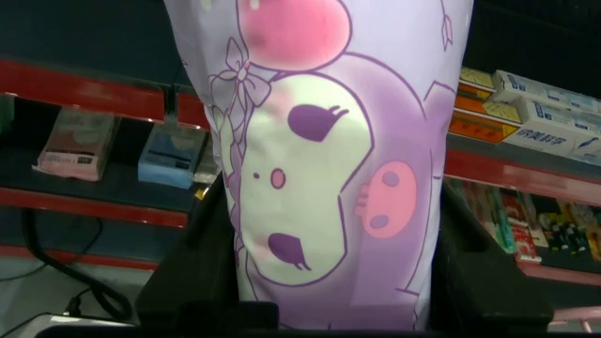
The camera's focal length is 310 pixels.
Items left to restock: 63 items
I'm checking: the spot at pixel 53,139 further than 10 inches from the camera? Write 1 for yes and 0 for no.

1

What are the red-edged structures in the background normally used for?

Holding and displaying goods

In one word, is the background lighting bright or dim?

Dim

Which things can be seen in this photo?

A purple pack with a cartoon character, shelves with red edges, various small boxes and packets, and a black cable.

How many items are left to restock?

There are 63 items left to restock.

